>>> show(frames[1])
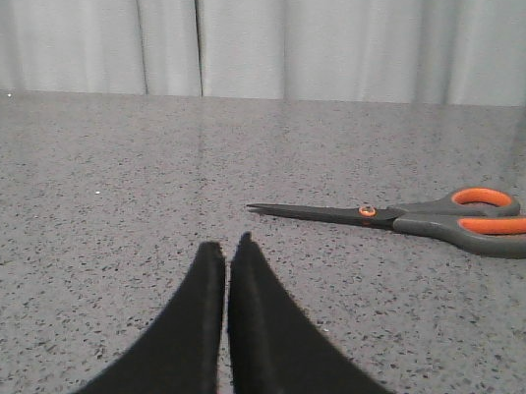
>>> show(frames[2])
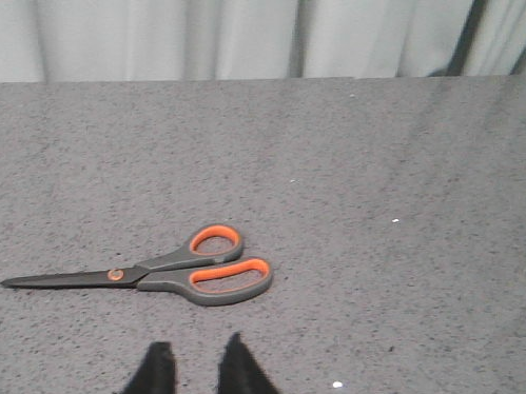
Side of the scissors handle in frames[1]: right.
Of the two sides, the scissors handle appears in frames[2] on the left.
